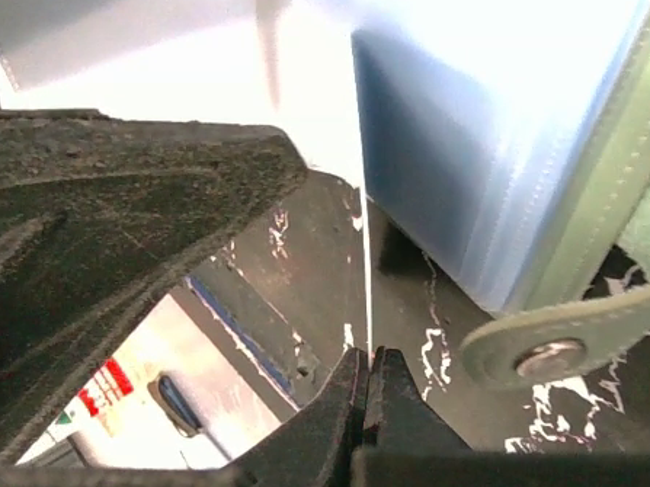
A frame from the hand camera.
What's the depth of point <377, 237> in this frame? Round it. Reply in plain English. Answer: The depth of point <377, 237> is 18 cm.
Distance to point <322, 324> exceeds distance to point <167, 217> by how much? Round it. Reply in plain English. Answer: Point <322, 324> is farther from the camera than point <167, 217> by 15 cm.
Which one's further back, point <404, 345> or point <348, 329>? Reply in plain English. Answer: Between point <404, 345> and point <348, 329>, the greater distance from the camera belongs to point <348, 329>.
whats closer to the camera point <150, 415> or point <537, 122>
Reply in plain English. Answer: In the depth comparison of point <150, 415> and point <537, 122>, the closer one is point <537, 122>.
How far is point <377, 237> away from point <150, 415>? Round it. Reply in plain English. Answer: The vector from point <377, 237> to point <150, 415> has a length of 70 cm.
